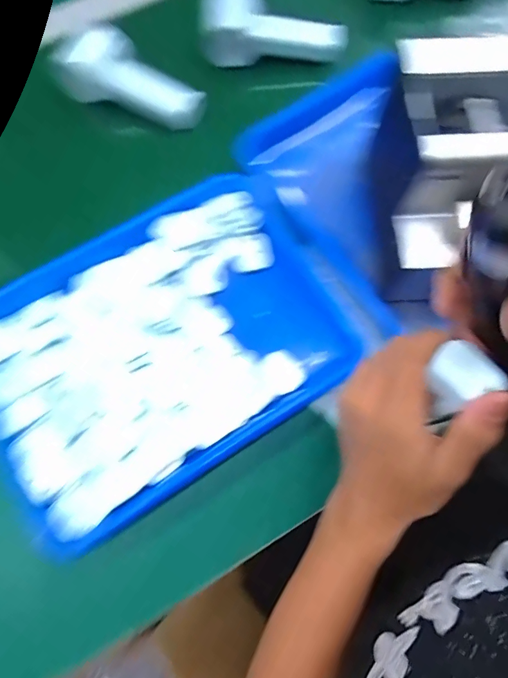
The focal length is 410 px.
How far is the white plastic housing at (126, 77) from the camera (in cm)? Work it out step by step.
Edges: (69, 37), (190, 129)
Real span ≈ 18.0 cm
Apparent span = √((190 - 69)² + (129 - 37)²) = 152 px
Depth = focal length · real span / apparent span = 410 · 18.0 / 152 = 48.6 cm
